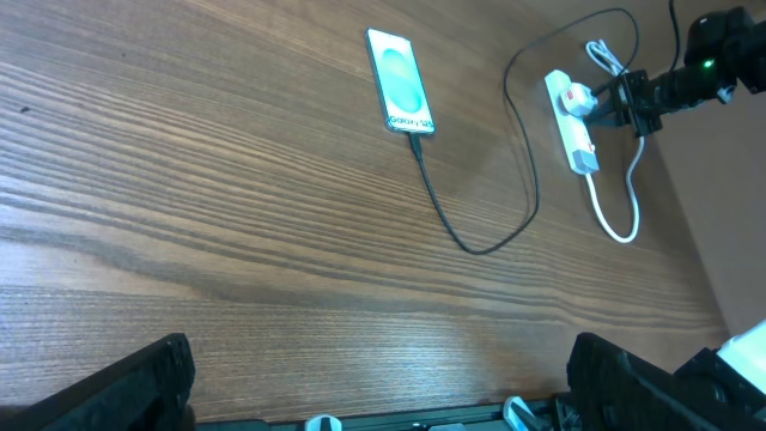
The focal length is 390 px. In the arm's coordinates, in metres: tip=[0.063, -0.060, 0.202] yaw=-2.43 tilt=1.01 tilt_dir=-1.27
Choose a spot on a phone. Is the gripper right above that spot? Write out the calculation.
Phone: at (395, 65)
Going straight down, the gripper lands at: (211, 377)
Error right in the image ≈ 0.149 m
Error up in the image ≈ 0.364 m
Image right, in the arm's axes = (cos(yaw), sin(yaw)) = (cos(-2.43), sin(-2.43)) = (-0.757, -0.653)
Image up, in the arm's axes = (-sin(yaw), cos(yaw)) = (0.653, -0.757)
Move = error right · image right + error up · image up = 0.149 · (-0.757, -0.653) + 0.364 · (0.653, -0.757) = (0.125, -0.373) m
Target = tip + move = (0.063, -0.060) + (0.125, -0.373) = (0.188, -0.433) m
Distance to move = √(0.125² + (-0.373)²) = 0.393 m
Lined up (within 0.02 m)? 0.393 ≥ 0.02, so no
